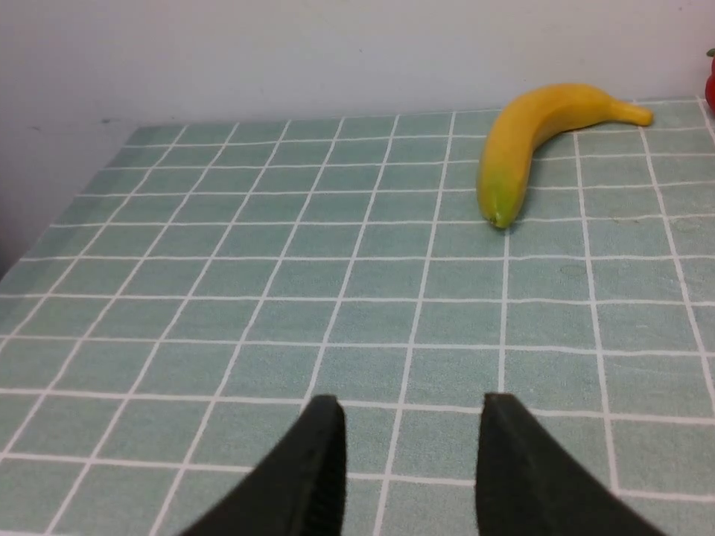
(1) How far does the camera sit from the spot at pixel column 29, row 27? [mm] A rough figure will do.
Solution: Roughly 560 mm from the viewpoint.
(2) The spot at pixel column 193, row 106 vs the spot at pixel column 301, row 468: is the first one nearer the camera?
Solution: No
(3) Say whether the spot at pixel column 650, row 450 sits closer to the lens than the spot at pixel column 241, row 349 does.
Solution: Yes
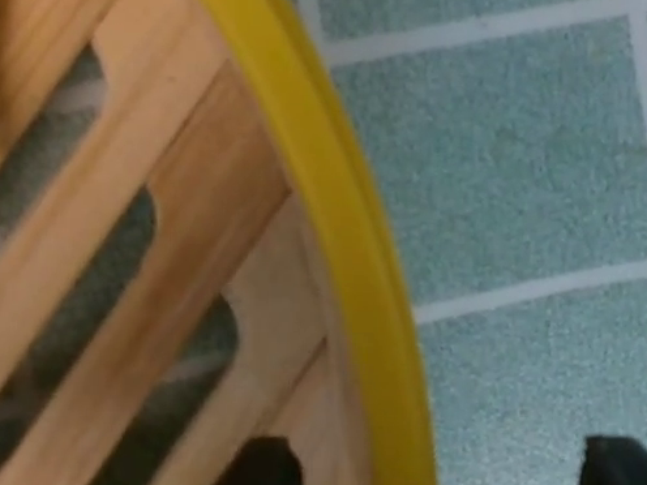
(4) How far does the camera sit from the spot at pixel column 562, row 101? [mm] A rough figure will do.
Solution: Roughly 166 mm from the viewpoint.
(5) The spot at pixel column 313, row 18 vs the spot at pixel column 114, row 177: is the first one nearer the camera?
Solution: No
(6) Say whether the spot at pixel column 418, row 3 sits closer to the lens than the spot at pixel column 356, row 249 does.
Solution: No
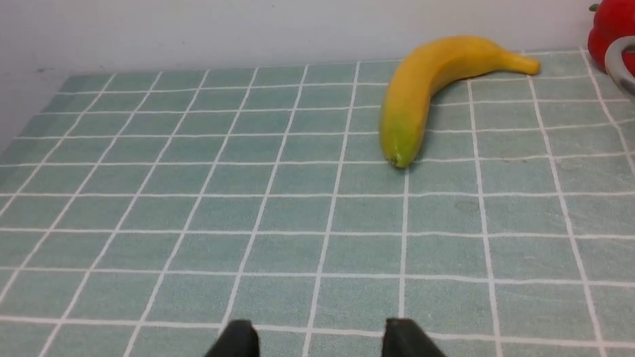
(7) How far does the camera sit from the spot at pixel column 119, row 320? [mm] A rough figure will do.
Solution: Roughly 329 mm from the viewpoint.
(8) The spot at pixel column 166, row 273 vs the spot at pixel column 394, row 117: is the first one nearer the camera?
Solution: Yes
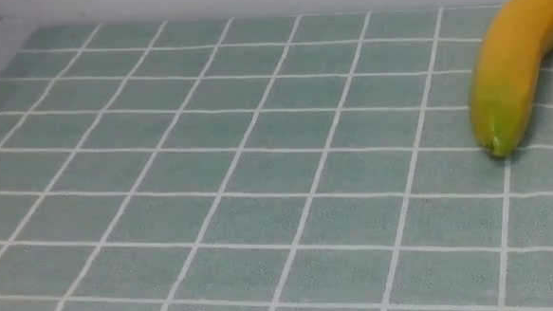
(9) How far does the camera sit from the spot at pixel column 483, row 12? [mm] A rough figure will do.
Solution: Roughly 535 mm from the viewpoint.
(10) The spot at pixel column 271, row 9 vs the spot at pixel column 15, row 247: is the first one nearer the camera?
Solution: No
